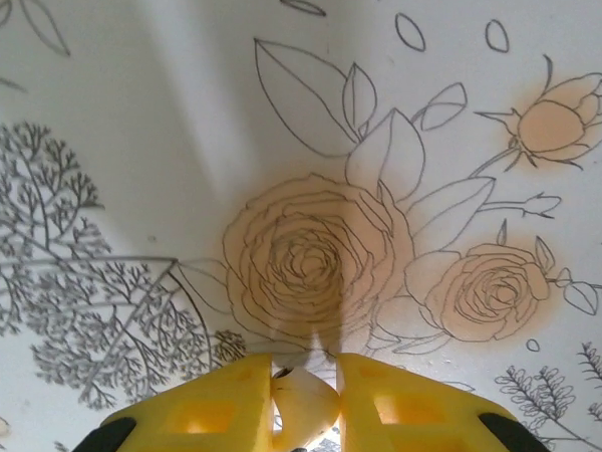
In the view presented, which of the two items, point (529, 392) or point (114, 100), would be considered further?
point (529, 392)

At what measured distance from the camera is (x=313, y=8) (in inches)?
2.57

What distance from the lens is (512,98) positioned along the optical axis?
0.073 m

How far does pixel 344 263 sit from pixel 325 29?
0.150ft

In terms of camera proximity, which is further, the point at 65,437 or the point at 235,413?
the point at 65,437

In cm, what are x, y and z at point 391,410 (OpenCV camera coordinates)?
(1.7, 3.4, 7.3)

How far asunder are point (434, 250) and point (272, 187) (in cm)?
3.7

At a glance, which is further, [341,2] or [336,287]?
[336,287]

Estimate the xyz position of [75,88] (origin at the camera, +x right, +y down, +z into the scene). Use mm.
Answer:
(-40, -24, 68)

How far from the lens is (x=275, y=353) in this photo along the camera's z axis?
93 mm

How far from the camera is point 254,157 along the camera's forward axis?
7.5 centimetres

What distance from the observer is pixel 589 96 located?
7.3 cm

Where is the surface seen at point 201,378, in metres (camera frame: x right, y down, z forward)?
(-0.020, 0.030, 0.078)

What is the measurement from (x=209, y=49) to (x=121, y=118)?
0.066ft

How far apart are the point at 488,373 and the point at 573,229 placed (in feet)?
0.134

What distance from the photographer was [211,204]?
7.8cm

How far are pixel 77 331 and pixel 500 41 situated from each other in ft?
0.343

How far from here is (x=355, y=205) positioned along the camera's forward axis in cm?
7.9

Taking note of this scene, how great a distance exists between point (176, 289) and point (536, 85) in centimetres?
8.2

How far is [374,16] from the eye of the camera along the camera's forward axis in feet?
0.217

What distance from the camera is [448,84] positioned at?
0.071m
